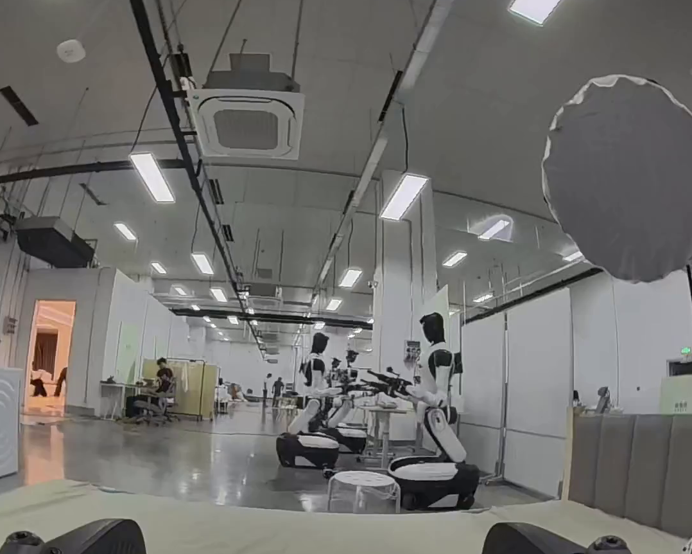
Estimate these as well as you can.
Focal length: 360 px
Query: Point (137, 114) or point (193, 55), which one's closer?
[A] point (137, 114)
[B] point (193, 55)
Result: B
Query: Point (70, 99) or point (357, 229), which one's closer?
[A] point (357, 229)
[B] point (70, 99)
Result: B
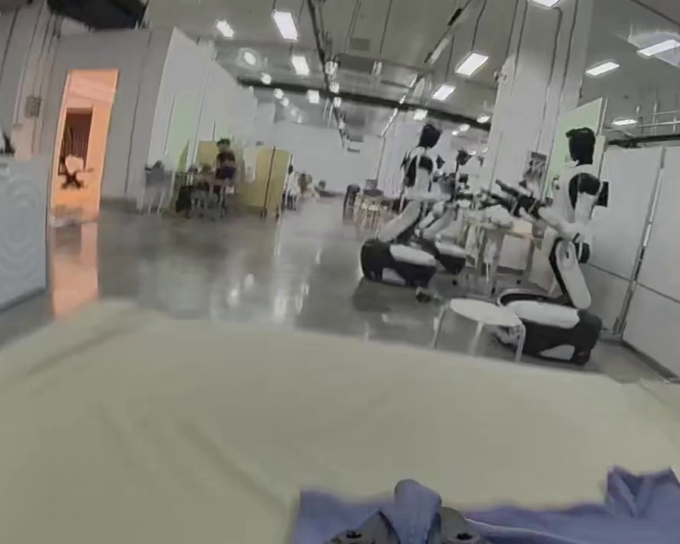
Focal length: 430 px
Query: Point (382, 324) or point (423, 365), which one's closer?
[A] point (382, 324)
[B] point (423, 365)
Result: B
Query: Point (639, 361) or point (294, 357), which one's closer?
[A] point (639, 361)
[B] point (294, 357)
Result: B
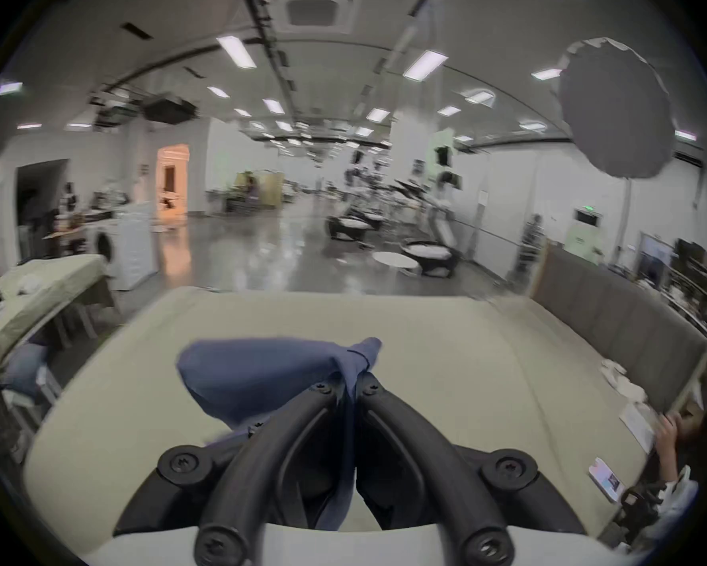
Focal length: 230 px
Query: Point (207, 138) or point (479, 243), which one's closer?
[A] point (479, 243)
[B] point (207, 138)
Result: A
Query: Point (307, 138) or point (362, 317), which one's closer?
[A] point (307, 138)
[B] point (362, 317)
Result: B
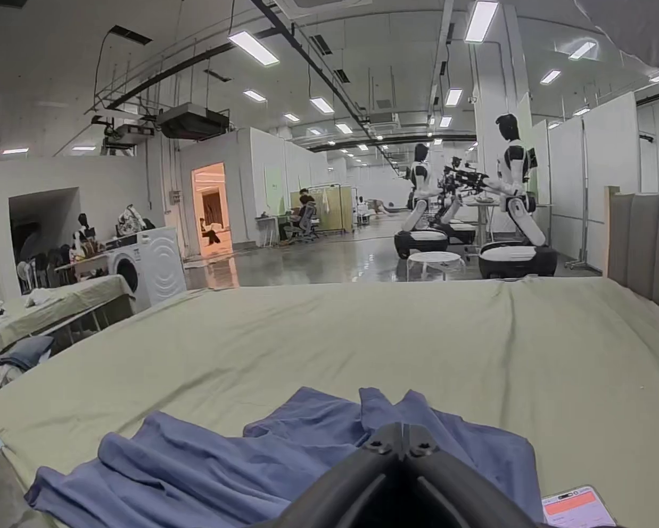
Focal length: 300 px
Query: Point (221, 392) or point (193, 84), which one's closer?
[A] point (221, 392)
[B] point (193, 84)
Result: A
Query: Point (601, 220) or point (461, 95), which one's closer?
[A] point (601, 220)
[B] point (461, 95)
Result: A
